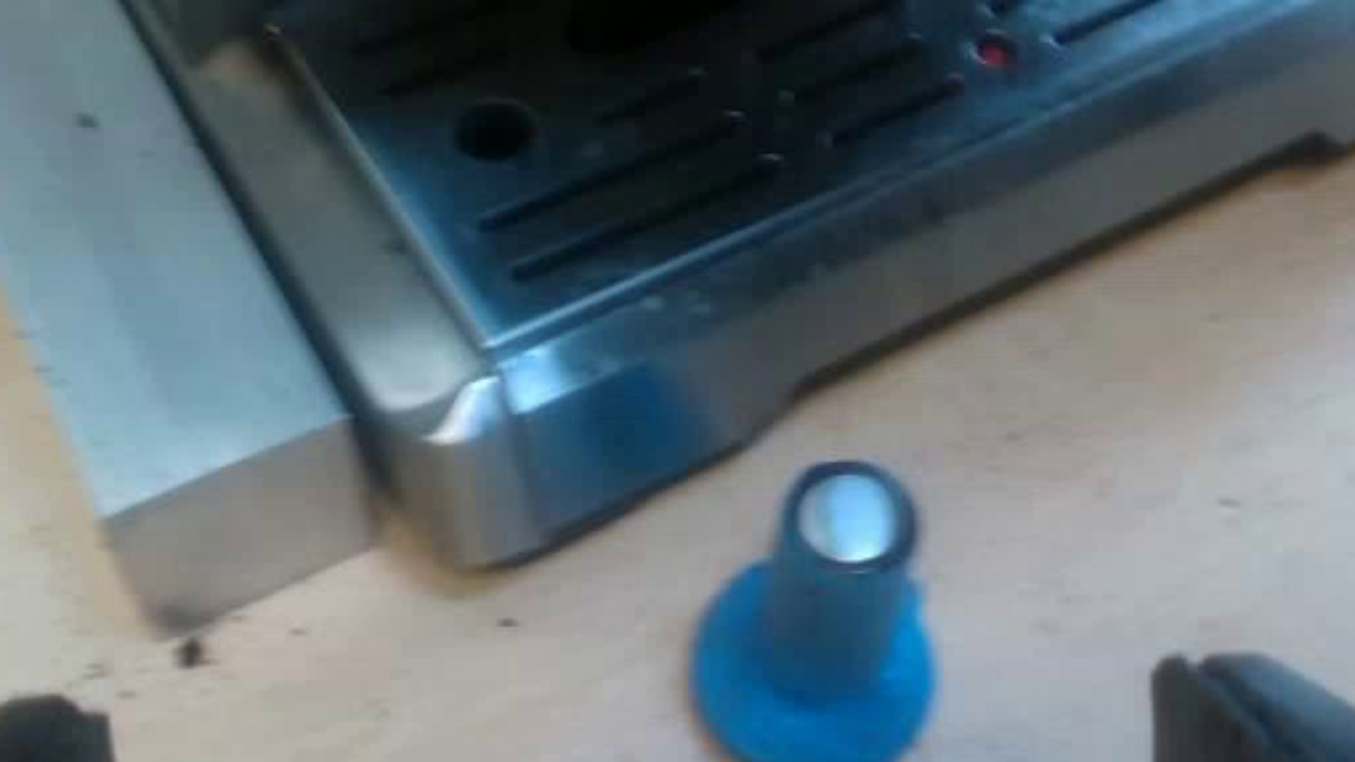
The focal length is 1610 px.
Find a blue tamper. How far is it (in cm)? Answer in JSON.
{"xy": [814, 635], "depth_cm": 29.8}
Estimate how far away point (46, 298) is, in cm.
33.9
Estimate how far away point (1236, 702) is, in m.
0.095
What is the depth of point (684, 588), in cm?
35.6
